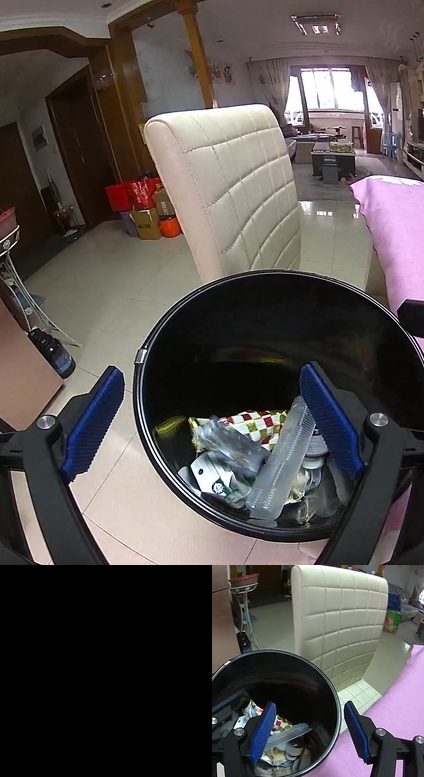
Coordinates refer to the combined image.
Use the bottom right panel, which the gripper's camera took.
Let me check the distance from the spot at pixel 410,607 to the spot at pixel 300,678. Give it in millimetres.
Approximately 4628 mm

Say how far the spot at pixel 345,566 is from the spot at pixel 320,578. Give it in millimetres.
Approximately 2420 mm

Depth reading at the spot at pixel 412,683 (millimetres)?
Approximately 291 mm

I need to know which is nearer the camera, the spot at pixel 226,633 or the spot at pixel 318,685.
The spot at pixel 318,685

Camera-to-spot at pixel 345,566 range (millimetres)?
Approximately 1992 mm

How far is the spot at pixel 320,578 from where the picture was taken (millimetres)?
Approximately 276 mm

